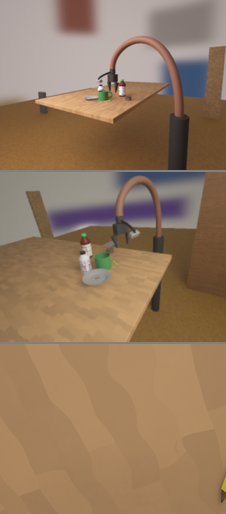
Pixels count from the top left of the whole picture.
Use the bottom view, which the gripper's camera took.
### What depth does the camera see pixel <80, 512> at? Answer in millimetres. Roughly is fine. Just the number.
222

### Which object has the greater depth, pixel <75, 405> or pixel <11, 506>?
pixel <11, 506>

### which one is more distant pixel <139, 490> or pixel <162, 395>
pixel <139, 490>

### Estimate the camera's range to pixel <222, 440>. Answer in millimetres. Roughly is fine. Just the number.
186

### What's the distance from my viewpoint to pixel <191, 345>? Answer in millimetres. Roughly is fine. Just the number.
162

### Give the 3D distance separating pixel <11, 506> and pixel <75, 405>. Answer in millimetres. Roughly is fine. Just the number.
106

